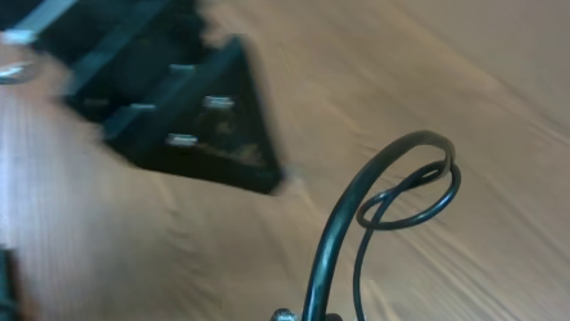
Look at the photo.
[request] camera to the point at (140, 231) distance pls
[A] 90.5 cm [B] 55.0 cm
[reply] B
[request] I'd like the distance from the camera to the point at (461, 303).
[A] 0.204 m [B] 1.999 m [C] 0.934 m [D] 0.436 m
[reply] D
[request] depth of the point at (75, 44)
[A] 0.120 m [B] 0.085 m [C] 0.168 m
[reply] C
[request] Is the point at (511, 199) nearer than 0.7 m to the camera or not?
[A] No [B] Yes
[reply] B
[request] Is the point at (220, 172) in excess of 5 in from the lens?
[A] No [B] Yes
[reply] B
